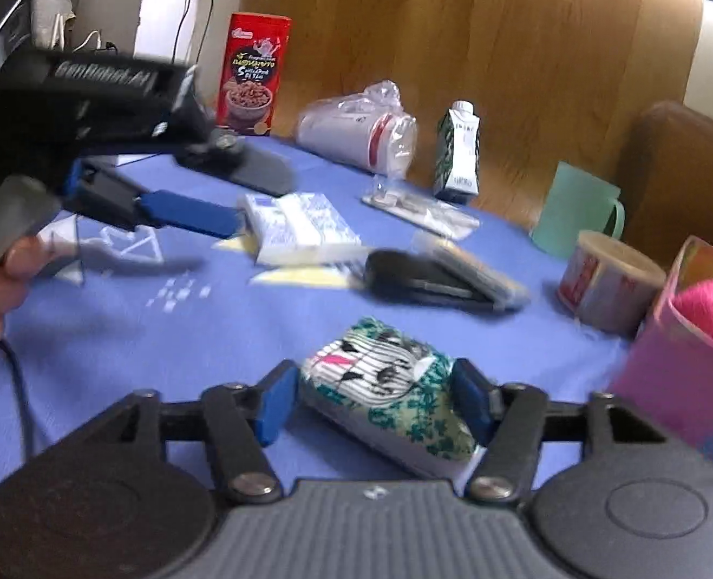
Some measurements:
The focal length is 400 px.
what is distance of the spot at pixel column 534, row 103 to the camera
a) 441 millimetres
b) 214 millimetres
a

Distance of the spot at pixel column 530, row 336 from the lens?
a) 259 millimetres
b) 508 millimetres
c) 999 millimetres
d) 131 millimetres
a

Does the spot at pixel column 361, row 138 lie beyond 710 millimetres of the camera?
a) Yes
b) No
b

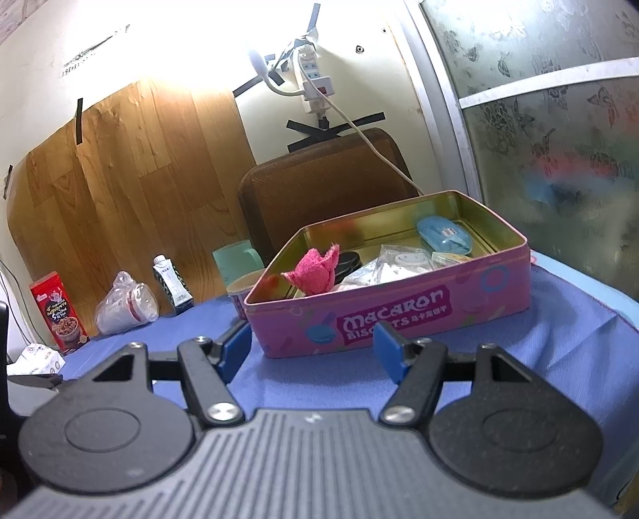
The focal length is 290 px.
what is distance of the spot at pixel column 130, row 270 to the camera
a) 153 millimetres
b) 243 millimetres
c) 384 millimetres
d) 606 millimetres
d

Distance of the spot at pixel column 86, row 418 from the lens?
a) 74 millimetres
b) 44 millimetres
b

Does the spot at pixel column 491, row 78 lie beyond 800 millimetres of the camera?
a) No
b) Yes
a

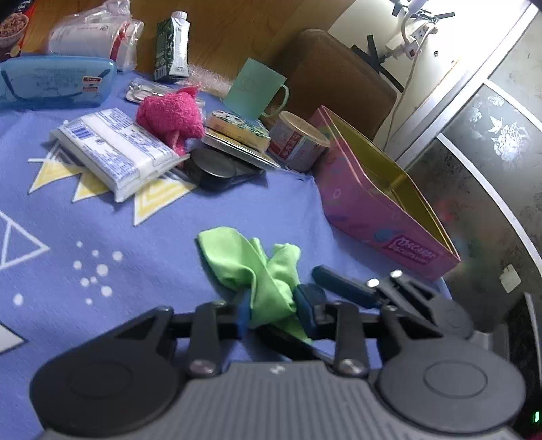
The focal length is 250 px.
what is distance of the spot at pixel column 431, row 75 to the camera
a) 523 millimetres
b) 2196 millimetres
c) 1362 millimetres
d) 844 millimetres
a

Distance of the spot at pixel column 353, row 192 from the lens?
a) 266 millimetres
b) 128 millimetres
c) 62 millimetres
a

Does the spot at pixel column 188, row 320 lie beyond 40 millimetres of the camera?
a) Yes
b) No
a

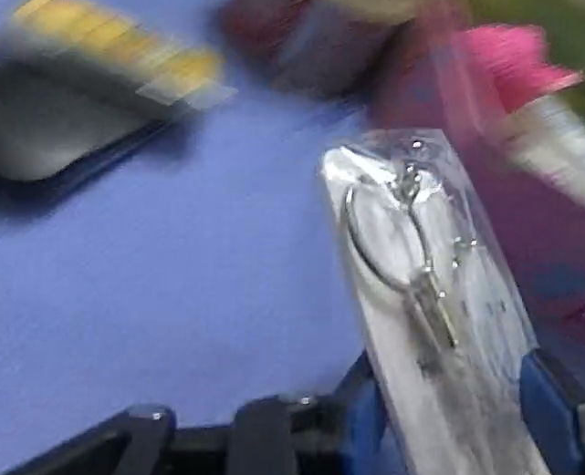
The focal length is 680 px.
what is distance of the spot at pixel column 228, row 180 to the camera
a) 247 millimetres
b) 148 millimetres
a

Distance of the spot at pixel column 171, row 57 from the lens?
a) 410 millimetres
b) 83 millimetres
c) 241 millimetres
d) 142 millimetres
c

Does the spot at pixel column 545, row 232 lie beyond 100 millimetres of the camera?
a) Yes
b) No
a

